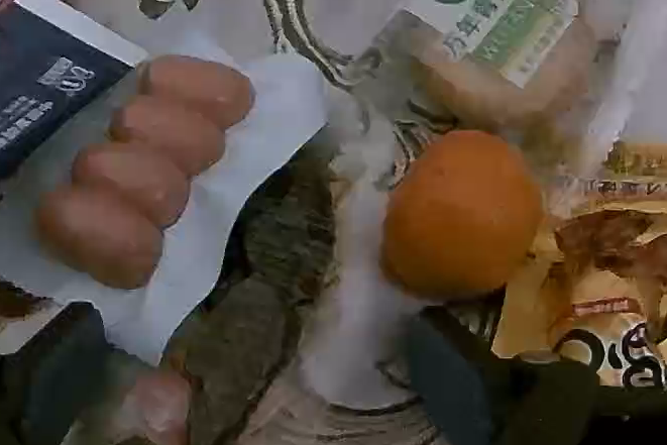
Query: If this photo were flipped top-to-bottom, which side of the packet at (616,289) would the orange ball be on: left or right?
Result: Left.
Query: If the image is read out row by row starting from the top, is the packet at (616,289) reached before the orange ball?
Result: No.
Query: In the camera's image, would moving the orange ball straight to the right head it toward the packet at (616,289)?
Result: Yes.
Query: Calling sorted(objects, key=lambda o: o.y) on pixel coordinates with y pointing down, which is last, the packet at (616,289) or the orange ball?
Result: The packet.
